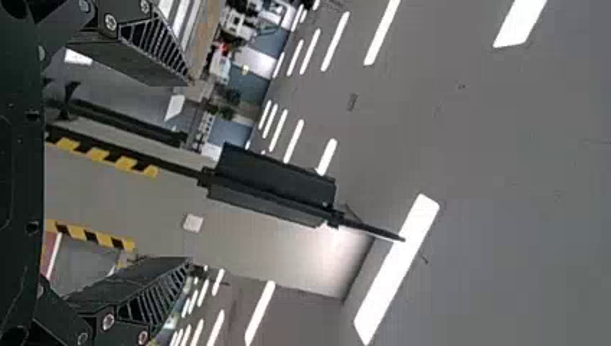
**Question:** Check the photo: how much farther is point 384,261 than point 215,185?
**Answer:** 0.96 metres

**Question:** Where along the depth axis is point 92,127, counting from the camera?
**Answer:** 2.22 metres

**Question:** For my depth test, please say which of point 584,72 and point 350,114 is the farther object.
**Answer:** Point 350,114

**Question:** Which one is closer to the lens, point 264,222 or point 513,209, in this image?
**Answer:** Point 513,209

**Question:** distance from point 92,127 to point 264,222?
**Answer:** 1.42 metres

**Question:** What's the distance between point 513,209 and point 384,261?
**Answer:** 1.13 metres

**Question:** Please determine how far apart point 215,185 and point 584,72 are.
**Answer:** 1.95 metres

